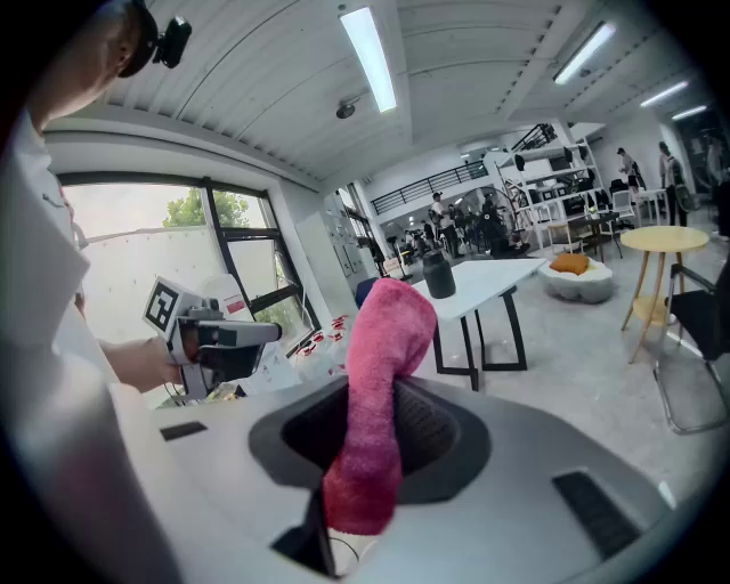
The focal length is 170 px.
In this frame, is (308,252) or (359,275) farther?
(359,275)

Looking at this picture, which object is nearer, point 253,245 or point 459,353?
point 459,353

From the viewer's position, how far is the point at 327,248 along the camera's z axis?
2.11 meters

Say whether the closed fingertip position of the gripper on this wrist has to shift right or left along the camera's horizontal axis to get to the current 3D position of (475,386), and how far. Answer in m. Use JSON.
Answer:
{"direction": "right", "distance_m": 0.619}

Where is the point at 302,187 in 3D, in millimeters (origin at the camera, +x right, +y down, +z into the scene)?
(-1211, -1766, 2637)

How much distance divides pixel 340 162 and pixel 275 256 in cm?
205.0

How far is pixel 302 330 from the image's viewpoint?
2342mm

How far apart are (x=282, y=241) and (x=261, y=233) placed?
31.8 centimetres

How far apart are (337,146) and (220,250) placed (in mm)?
2268

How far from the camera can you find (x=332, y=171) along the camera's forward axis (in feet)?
9.57

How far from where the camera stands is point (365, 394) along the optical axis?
8.6 centimetres

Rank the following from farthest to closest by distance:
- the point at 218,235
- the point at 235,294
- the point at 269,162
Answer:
the point at 269,162, the point at 218,235, the point at 235,294

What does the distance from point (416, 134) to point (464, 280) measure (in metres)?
3.04

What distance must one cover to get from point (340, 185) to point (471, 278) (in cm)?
315.9

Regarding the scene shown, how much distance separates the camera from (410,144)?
2482 millimetres

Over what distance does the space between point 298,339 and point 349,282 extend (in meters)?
1.05

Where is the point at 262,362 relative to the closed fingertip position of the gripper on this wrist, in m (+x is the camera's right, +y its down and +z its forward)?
(-0.690, 0.420, 0.834)

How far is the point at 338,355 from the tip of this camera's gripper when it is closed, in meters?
1.55

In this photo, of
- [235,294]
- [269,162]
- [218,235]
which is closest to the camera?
[235,294]

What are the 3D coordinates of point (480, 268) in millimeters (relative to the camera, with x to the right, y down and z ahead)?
(697, -126, 991)

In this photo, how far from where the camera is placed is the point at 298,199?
2412mm

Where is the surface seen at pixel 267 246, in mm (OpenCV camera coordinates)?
(-1478, -586, 2176)

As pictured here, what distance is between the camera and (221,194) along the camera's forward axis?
4.915 ft

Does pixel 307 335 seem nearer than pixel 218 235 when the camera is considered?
No

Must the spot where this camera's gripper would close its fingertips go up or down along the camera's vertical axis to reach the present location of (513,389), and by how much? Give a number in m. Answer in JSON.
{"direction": "down", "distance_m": 0.597}

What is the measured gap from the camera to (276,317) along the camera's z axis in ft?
6.39

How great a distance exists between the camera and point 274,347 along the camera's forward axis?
1.07 metres
